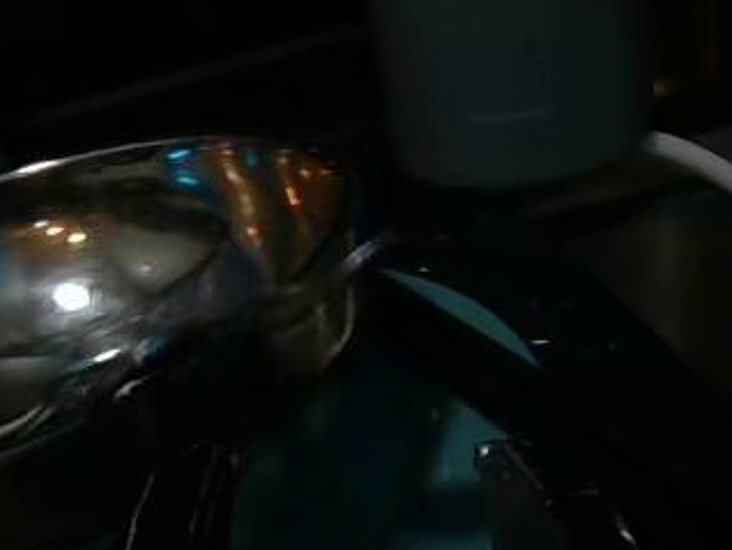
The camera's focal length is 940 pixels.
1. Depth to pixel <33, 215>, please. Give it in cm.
28.3
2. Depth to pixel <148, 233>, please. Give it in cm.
27.7
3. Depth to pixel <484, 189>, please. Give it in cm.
42.2
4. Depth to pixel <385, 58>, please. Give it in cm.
43.6
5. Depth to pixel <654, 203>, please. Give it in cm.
45.0
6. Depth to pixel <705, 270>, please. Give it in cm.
45.4
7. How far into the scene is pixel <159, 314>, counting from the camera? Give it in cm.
26.1
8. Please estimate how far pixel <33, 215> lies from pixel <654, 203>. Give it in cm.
28.7
